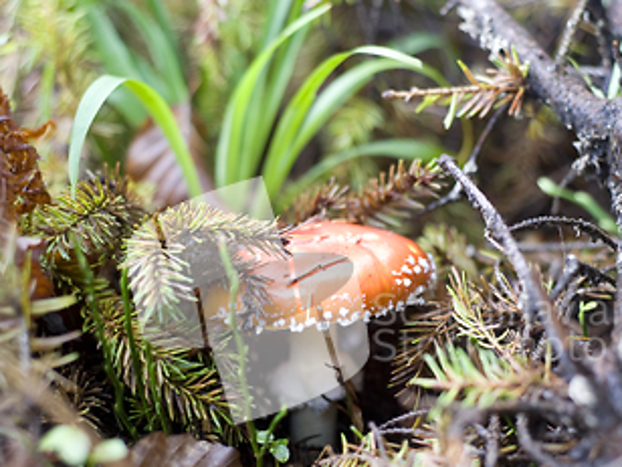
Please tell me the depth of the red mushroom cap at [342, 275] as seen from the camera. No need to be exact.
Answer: The depth is 272 millimeters.
